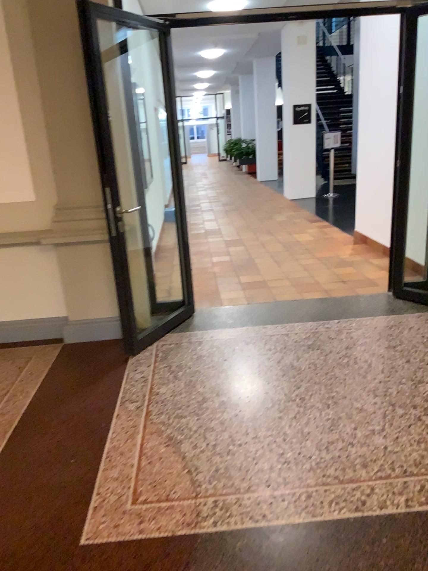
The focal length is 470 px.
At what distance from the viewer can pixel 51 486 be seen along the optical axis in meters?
2.18

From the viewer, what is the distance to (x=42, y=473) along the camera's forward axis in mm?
2271

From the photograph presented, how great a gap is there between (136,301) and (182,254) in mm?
597

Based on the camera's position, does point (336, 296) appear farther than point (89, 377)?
Yes

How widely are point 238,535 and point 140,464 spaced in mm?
645

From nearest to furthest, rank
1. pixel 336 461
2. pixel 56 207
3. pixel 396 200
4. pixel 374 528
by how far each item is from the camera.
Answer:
pixel 374 528 → pixel 336 461 → pixel 56 207 → pixel 396 200

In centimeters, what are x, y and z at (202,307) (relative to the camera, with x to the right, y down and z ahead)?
(-9, 26, 432)

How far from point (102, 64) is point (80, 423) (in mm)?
2395

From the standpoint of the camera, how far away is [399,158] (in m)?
3.75

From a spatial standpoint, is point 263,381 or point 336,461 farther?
point 263,381

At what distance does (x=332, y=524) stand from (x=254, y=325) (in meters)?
2.09

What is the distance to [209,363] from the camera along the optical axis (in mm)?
3277

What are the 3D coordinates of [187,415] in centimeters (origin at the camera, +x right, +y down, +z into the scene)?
(-15, 76, 267)

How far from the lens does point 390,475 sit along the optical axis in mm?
2105

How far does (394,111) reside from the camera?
146 inches

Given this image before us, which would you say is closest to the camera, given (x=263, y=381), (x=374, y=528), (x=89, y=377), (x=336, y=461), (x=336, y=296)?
(x=374, y=528)

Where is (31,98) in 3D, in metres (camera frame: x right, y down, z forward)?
(-1.28, -1.27, 3.34)

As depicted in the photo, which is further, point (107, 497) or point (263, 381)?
point (263, 381)

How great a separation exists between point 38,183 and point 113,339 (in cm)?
132

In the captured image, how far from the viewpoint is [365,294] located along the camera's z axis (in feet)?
14.1

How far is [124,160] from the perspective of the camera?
362 centimetres

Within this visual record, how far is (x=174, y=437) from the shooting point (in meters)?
2.48

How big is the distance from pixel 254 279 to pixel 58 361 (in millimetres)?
2241
